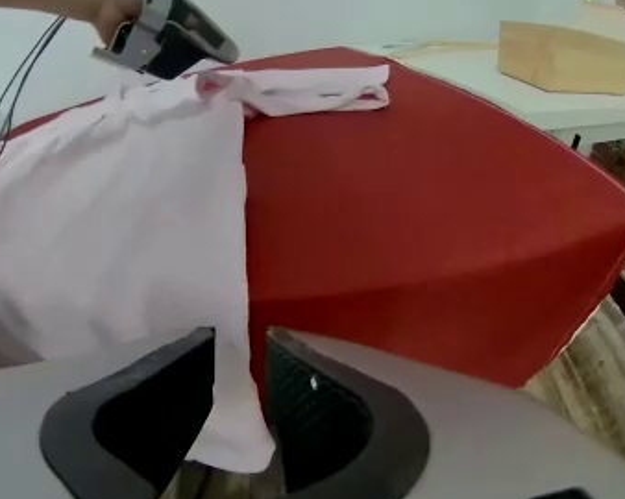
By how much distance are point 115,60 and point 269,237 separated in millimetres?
274

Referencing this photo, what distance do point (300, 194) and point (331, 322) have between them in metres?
0.087

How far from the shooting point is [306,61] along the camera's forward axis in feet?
1.886

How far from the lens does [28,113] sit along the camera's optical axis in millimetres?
571

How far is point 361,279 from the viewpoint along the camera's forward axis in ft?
0.466

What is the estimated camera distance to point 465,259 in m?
0.146

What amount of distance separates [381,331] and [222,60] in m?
0.340

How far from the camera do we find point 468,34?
71.7 centimetres

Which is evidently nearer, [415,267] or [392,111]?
[415,267]

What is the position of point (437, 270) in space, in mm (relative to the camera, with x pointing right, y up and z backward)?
(63, -12, -144)

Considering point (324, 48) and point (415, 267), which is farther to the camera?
point (324, 48)

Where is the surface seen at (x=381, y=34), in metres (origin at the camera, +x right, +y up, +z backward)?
(0.240, 0.607, -0.687)

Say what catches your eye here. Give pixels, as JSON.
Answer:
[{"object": "hem", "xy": [230, 413]}]

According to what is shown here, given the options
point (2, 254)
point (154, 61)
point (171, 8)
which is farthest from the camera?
point (154, 61)

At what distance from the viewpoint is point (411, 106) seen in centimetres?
29.5

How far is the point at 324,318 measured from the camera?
14.3 centimetres

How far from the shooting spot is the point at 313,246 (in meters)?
0.157

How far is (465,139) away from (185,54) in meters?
0.324
